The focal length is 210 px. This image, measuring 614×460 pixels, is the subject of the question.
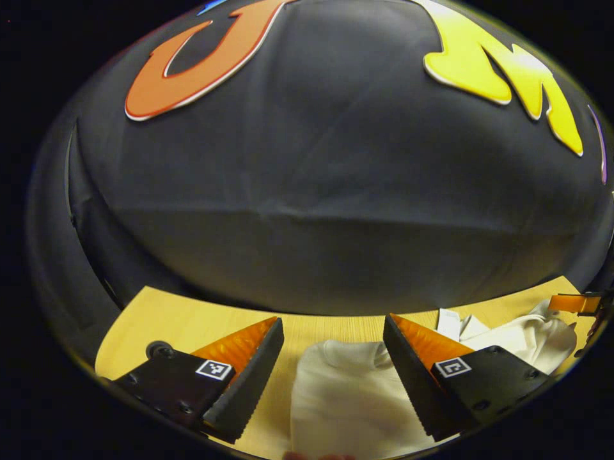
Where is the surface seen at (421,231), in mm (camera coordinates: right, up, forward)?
(120, -1, 192)

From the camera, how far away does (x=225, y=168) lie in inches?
7.58

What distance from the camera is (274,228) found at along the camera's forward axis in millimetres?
214

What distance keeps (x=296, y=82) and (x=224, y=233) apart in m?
0.199

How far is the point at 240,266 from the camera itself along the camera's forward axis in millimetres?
246

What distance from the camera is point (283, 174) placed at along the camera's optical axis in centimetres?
18.8

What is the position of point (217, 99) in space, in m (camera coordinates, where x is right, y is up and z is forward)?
(-0.103, 0.158, 0.162)

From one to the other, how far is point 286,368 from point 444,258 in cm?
24.4

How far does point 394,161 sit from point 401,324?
0.157 m

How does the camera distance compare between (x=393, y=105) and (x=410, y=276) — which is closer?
(x=393, y=105)

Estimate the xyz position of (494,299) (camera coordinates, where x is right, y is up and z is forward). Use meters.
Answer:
(0.335, -0.146, 0.234)

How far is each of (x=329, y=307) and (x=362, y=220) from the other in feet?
0.494

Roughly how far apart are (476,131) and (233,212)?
0.910ft

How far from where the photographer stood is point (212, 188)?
7.98 inches

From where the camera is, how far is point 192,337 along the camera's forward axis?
0.214 metres

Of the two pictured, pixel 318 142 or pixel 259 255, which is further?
pixel 259 255

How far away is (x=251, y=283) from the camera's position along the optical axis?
258mm

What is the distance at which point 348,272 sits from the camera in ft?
0.748

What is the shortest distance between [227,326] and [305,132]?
11.18 inches

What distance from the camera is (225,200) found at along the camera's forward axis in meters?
0.207

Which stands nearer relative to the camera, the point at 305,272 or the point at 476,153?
the point at 476,153
